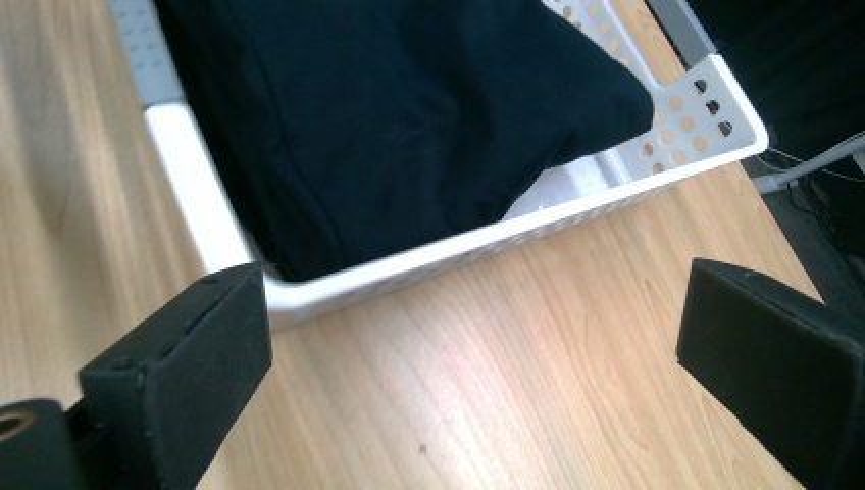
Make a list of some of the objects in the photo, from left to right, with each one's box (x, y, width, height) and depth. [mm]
white plastic basket: [110, 0, 657, 321]; 270 mm
black cloth: [157, 0, 496, 280]; 169 mm

